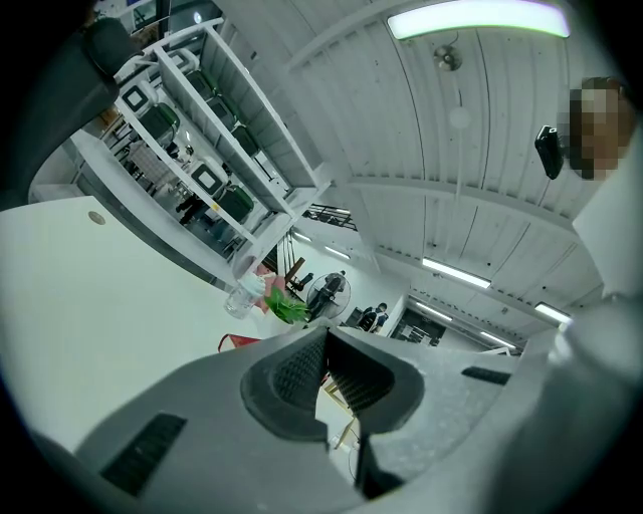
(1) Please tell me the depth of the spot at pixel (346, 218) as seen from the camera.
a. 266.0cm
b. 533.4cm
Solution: b
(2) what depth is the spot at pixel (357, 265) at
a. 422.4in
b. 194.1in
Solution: b
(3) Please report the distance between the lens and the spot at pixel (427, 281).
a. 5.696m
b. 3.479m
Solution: b
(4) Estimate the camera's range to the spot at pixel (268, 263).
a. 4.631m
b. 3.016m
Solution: a
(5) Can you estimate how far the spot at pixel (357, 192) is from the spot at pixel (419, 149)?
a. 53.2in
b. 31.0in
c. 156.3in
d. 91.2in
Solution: a
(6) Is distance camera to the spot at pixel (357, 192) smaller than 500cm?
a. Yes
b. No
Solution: a
